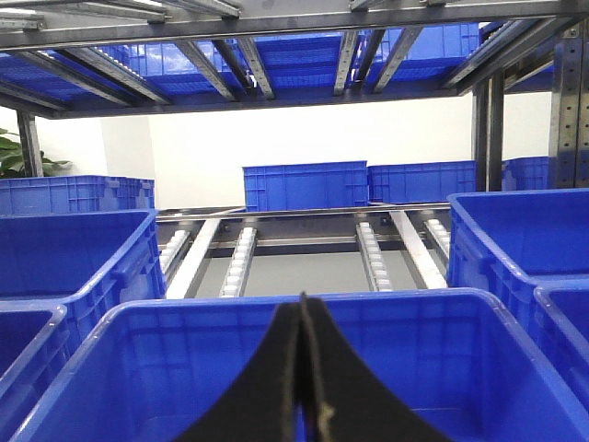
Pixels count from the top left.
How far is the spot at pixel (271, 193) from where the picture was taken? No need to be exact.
Approximately 1.6 m.
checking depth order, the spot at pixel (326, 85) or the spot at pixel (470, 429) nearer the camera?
The spot at pixel (470, 429) is closer to the camera.
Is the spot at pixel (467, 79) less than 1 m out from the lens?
No
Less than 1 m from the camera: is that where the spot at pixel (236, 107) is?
No
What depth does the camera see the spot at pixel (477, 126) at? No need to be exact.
I'd say 1.9 m.
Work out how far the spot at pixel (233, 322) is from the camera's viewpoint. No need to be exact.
The spot at pixel (233, 322) sits about 0.5 m away.
